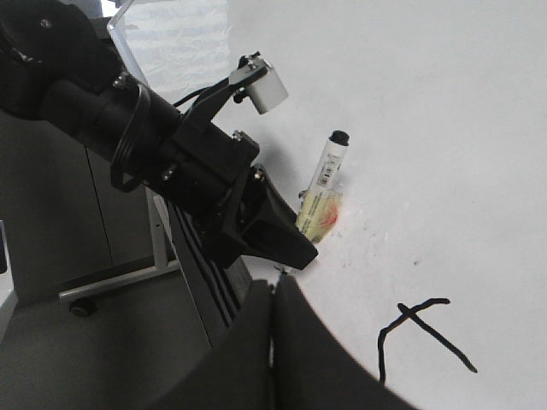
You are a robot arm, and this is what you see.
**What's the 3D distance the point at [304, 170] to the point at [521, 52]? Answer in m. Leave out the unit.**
0.187

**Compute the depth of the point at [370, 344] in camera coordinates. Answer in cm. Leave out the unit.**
29.3

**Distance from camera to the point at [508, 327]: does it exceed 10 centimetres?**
Yes.

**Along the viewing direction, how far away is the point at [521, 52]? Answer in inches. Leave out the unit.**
11.8

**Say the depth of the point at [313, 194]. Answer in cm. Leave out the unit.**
33.9

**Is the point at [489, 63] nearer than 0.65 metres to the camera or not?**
Yes.

